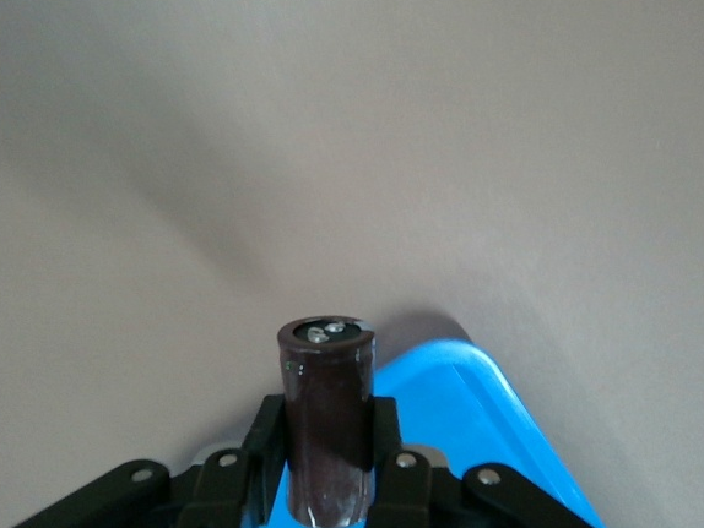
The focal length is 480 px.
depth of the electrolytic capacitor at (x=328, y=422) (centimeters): 13.9
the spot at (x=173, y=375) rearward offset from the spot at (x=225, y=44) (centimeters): 4.8
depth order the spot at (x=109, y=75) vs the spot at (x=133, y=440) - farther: spot at (x=133, y=440)
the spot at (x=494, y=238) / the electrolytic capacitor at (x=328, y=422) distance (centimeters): 19.1
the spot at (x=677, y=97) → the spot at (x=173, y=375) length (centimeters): 35.4
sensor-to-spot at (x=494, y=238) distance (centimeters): 29.2
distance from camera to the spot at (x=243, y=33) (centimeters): 26.1
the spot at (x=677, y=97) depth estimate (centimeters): 27.5
